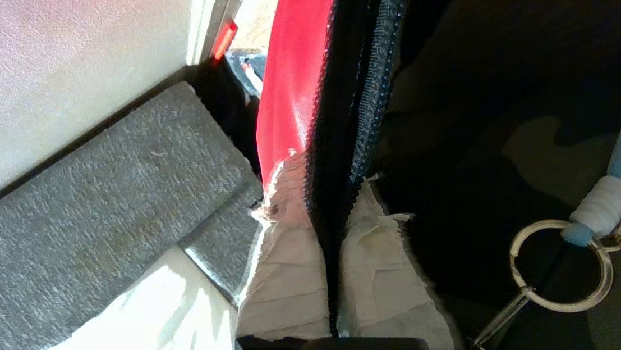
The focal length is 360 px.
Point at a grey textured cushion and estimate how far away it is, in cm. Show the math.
Location: (32, 267)
Opposite edges: (26, 182), (107, 303)
Apparent size = √((107 − 26)² + (303 − 182)²) = 146 px
Actual size ≈ 26.4 cm
Distance from the camera = focal length × actual size ÷ apparent size = 360 × 26.4 ÷ 146 = 65.1 cm
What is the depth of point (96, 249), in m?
0.664
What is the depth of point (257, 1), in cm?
46.1
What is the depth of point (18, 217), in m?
0.625
